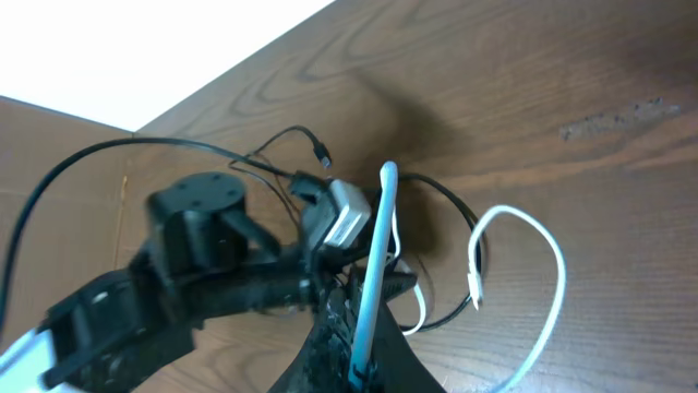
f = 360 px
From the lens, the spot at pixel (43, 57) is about 69.0 cm away.
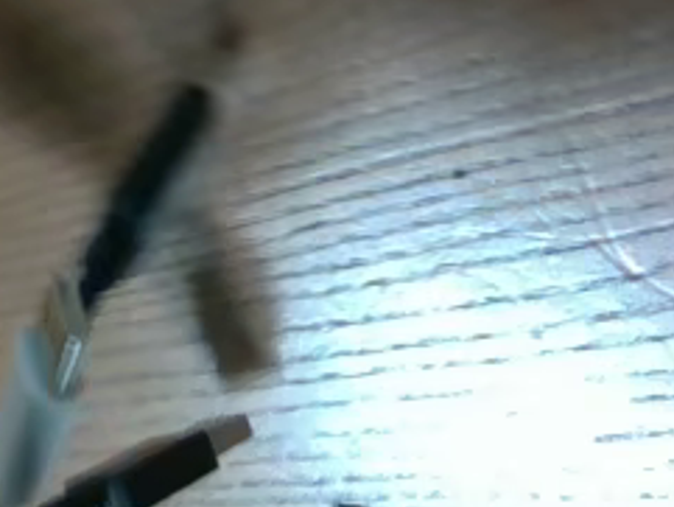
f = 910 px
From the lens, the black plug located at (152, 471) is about 18.0 cm away.
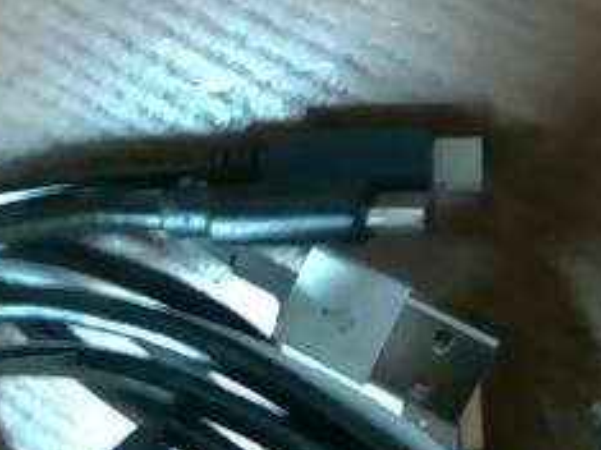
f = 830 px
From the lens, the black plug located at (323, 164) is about 10.4 cm away.
